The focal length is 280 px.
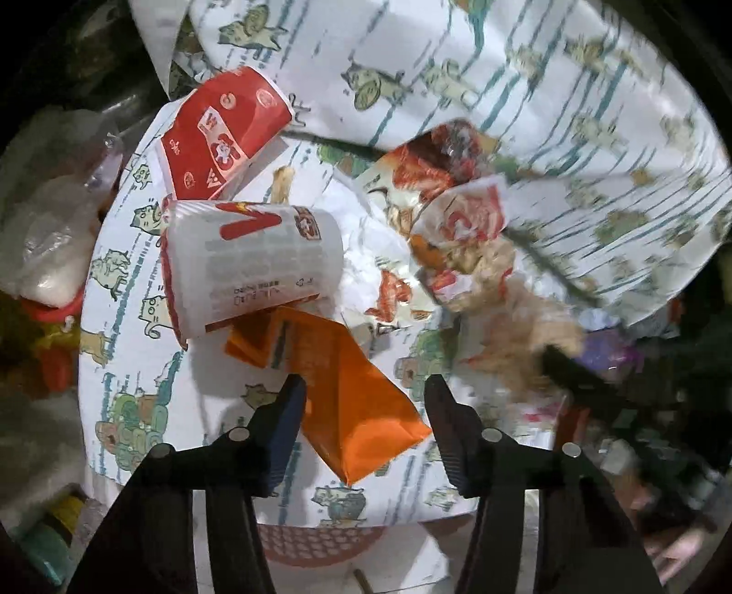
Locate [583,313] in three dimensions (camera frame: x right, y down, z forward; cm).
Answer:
(44.0, 1.2, 44.2)

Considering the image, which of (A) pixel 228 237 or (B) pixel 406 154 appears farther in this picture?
(B) pixel 406 154

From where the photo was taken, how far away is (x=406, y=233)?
0.238m

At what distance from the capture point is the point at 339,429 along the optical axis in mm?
124

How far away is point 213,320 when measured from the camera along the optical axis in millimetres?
127

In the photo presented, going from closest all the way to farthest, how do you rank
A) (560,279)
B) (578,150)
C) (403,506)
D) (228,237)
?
(228,237) → (578,150) → (403,506) → (560,279)

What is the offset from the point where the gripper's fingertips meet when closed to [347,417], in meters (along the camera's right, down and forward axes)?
(-0.008, 0.017, -0.005)

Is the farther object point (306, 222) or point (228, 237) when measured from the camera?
point (306, 222)

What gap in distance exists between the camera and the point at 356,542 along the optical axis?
316mm

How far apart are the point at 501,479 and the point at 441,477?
0.218 m

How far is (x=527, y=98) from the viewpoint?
0.155m

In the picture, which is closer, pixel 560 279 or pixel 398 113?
pixel 398 113

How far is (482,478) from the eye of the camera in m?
0.061

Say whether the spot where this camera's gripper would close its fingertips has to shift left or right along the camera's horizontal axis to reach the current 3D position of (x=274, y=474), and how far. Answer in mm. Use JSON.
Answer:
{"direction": "left", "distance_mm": 26}

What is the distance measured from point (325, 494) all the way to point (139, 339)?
0.187m

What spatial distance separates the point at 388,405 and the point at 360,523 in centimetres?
16.0

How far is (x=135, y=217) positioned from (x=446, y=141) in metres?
0.257

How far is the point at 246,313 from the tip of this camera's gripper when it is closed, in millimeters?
71

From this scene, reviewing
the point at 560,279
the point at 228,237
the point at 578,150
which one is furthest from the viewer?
the point at 560,279

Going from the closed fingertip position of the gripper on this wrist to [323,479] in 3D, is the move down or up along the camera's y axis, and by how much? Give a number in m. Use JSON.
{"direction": "down", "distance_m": 0.102}

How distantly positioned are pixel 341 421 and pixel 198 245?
106mm

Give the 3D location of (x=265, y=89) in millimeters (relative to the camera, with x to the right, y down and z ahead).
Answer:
(-64, -139, 130)

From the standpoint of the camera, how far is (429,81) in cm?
15.4

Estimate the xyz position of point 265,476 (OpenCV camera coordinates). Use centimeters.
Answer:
(-2.6, 4.5, 6.1)

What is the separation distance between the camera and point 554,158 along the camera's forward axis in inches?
6.30

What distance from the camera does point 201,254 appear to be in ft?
0.369

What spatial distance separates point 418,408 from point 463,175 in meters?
0.202
